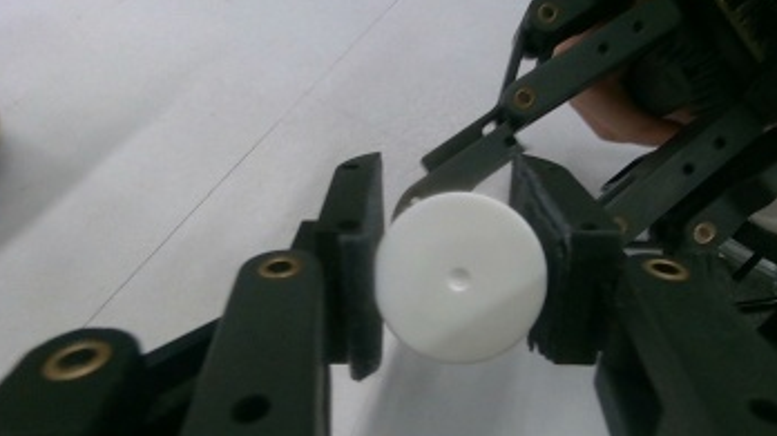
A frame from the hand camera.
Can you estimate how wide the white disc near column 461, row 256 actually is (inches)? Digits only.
1.2
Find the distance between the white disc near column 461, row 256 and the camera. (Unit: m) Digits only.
0.085
